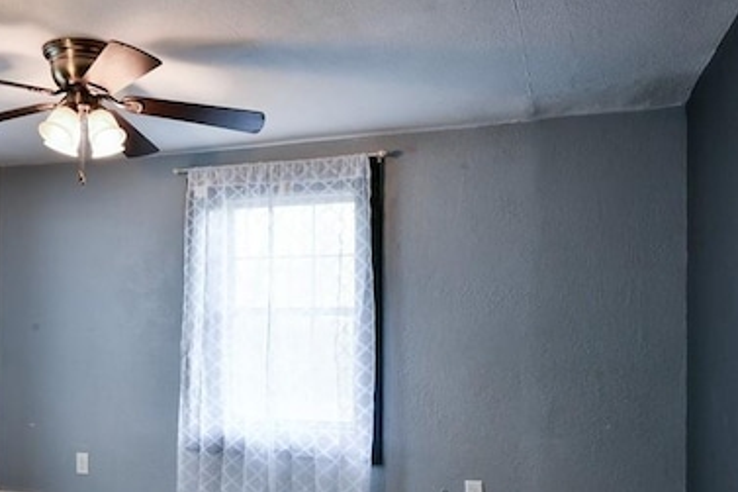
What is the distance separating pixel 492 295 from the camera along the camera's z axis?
10.7 ft

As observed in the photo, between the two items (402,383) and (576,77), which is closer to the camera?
(576,77)

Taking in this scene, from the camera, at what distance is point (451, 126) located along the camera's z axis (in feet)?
11.1

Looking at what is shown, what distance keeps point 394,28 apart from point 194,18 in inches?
25.3

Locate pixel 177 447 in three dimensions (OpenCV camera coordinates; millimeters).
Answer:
(-1091, 1146, 3645)

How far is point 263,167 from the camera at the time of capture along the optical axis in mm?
3584

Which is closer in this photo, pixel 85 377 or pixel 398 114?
pixel 398 114

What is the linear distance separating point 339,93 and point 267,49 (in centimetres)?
53

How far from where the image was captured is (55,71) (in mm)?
2273

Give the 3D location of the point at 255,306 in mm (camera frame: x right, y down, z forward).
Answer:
(-610, 327, 3520)

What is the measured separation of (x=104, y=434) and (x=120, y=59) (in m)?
2.56

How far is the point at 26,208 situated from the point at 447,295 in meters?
2.70

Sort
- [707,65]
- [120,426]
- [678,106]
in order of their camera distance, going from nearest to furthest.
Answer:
[707,65]
[678,106]
[120,426]

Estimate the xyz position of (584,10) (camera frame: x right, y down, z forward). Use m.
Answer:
(0.66, -0.72, 2.19)

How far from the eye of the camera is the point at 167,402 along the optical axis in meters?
3.72

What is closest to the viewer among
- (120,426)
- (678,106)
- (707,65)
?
(707,65)

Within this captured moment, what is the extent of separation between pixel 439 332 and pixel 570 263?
2.27 feet

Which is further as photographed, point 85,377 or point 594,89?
point 85,377

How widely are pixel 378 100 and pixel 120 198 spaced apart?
5.98 feet

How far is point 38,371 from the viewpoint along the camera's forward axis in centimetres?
397

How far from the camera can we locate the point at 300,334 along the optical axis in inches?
135

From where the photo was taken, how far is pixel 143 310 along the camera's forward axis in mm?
3813

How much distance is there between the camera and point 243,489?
11.1ft
